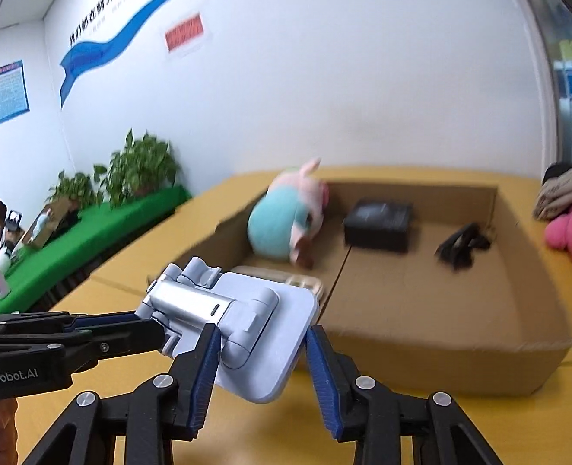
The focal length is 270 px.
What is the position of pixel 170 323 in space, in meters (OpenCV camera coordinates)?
(-0.070, 0.054, 0.144)

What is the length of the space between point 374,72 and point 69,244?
4.499ft

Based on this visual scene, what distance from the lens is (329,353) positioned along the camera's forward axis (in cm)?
9.0

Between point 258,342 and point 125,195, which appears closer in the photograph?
point 258,342

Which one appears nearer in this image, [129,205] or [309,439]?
[309,439]

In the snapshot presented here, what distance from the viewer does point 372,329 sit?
0.263 m

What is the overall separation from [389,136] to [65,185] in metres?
2.257

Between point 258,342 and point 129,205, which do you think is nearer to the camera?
point 258,342

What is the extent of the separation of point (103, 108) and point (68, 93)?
1.970ft

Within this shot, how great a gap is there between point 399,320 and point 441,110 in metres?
0.804

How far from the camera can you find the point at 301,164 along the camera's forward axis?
104.3 cm

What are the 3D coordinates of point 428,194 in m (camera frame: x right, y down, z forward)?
(0.254, -0.073, 0.423)

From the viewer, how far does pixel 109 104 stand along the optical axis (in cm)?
126.1

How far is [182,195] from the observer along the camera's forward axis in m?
1.334

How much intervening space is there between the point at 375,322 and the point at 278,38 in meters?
1.005

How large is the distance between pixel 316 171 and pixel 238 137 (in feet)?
1.257

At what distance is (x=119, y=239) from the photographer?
996mm

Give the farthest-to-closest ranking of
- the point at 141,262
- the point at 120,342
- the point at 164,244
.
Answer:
the point at 164,244, the point at 141,262, the point at 120,342

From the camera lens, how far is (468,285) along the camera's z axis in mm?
286

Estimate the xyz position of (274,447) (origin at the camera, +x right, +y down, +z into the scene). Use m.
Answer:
(-0.005, 0.175, 0.166)

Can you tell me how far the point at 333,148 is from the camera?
0.961 metres

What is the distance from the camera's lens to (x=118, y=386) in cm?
23.3

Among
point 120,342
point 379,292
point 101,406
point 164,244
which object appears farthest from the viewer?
point 164,244
